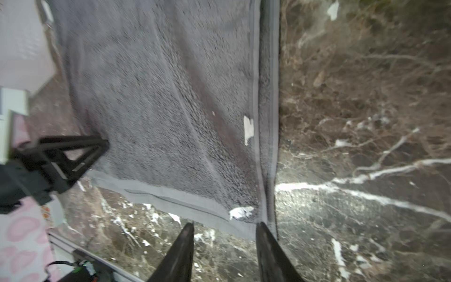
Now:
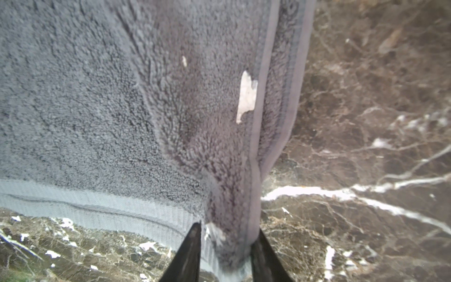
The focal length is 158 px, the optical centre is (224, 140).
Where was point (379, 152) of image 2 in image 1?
[343, 150]
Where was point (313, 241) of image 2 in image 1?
[317, 233]
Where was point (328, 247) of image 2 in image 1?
[333, 240]
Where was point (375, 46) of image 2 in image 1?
[310, 83]
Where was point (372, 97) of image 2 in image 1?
[321, 112]
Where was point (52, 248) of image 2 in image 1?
[146, 238]
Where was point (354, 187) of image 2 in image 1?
[334, 180]
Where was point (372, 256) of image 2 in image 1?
[382, 252]
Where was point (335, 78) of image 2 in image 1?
[292, 106]
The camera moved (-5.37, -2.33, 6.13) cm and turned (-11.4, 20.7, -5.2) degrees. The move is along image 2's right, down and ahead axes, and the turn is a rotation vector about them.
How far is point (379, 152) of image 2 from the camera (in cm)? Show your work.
In image 1: (343, 150)
Lens distortion: small
Without the rotation = (343, 150) rotated by (11.4, -20.7, 5.2) degrees = (270, 126)
Disparity in x = 270 - 379 = -109 px
Pixels from centre = 270 - 224 = 46 px
Depth = (focal length * move right - pixels from centre * move ahead) / disparity = (158 * (-5.37) - 46 * 6.13) / (-109) = (-848.46 - 281.98) / (-109) = -1130.44 / (-109) = 10.4 cm
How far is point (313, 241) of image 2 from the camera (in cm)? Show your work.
In image 1: (317, 233)
Lens distortion: small, but non-square pixels can throw off triangulation
Estimated depth ≈ 13.5 cm
